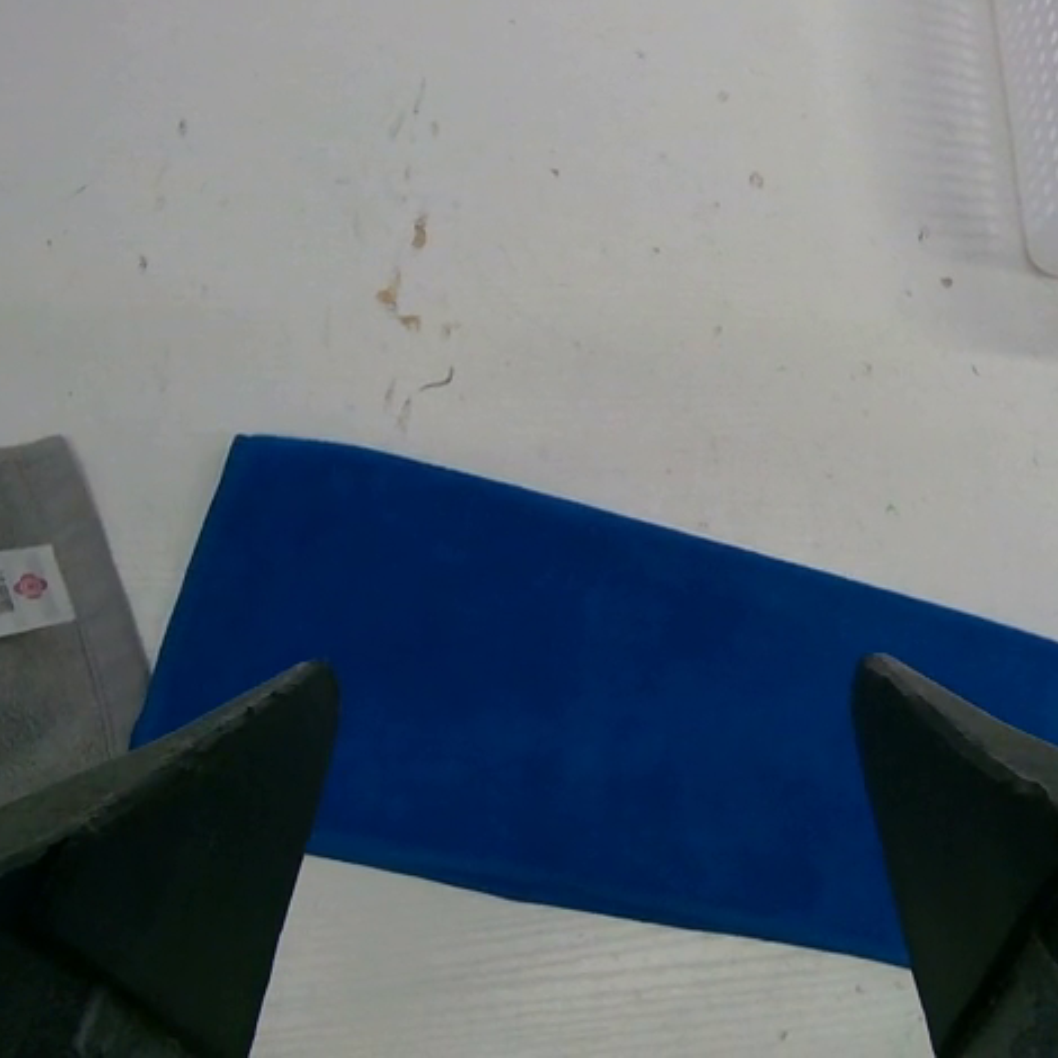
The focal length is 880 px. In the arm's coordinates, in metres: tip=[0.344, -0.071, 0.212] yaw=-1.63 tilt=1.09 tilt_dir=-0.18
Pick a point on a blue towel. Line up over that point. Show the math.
Blue towel: at (597, 707)
Spot straight below the gripper: (496, 705)
Offset right in the image ≈ 0.039 m
Offset up in the image ≈ -0.001 m
Image right, in the arm's axes = (cos(yaw), sin(yaw)) = (cos(-1.63), sin(-1.63)) = (-0.059, -0.998)
Image up, in the arm's axes = (-sin(yaw), cos(yaw)) = (0.998, -0.059)
Move = offset right × image right + offset up × image up = 0.039 × (-0.059, -0.998) + (-0.001) × (0.998, -0.059) = (-0.003, -0.039) m
Target = tip + move = (0.344, -0.071) + (-0.003, -0.039) = (0.341, -0.110) m
Distance to move = √((-0.003)² + (-0.039)²) = 0.039 m
Lined up before moving (within 0.02 m)? 0.039 ≥ 0.02, so no
